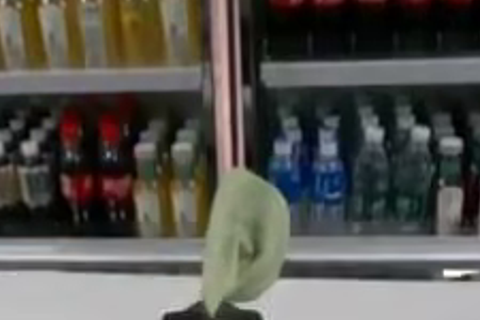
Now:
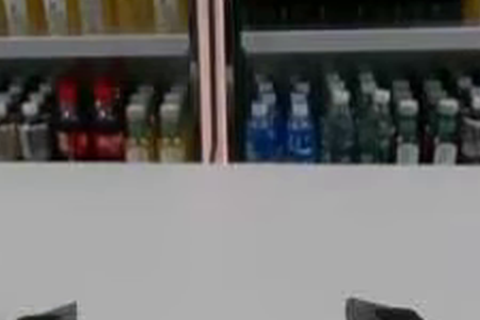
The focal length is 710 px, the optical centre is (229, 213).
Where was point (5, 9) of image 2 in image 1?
[0, 41]
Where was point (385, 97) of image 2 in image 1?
[424, 134]
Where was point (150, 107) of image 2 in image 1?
[161, 146]
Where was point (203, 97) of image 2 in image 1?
[220, 134]
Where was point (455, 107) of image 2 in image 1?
out of view
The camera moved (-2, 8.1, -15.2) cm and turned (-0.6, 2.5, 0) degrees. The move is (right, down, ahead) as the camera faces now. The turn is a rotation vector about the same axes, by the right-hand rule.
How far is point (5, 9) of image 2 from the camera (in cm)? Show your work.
Same point in image 1: (0, 41)
Lens distortion: small
Without the rotation = (0, 41) rotated by (0.6, -2.5, 0) degrees = (-35, 30)
Shift in x = -35 − 5 = -40 px
Pixels from centre = -35 − 229 = -264 px
Depth = (focal length × move right − pixels from centre × move ahead) / shift = (710 × (-2) − (-264) × (-15.2)) / (-40) = (-1420 − 4012.8) / (-40) = -5432.8 / (-40) = 135.8 cm
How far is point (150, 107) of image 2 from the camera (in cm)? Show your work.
Same point in image 1: (161, 146)
Lens distortion: small
Without the rotation = (161, 146) rotated by (0.6, -2.5, 0) degrees = (129, 138)
Shift in y = 138 − 107 = 31 px
Pixels from centre = 138 − 213 = -75 px
Depth = (focal length × move down − pixels from centre × move ahead) / shift = (710 × 8.1 − (-75) × (-15.2)) / 31 = (5751 − 1140) / 31 = 4611 / 31 = 148.7 cm
